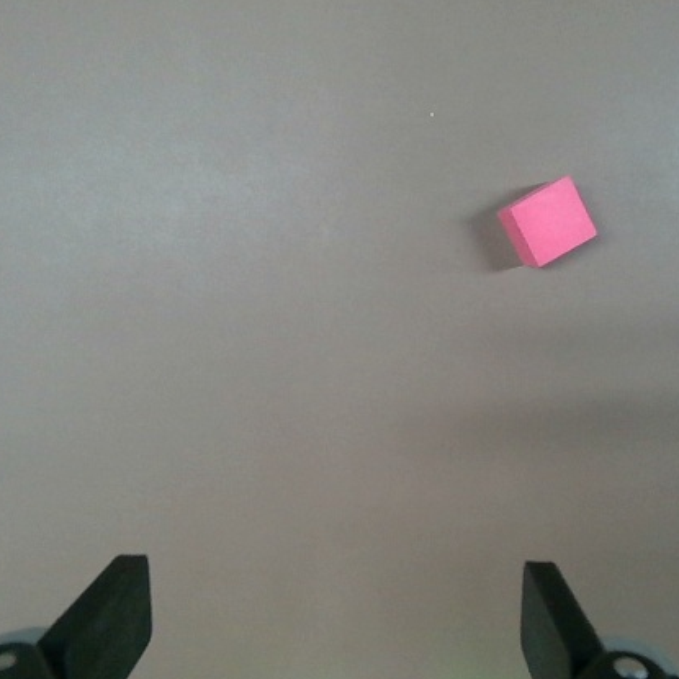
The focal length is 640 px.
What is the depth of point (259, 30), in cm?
58.8
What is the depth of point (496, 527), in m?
0.669
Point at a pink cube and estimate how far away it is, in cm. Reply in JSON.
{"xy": [547, 223], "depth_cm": 55.9}
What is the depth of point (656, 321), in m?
0.633
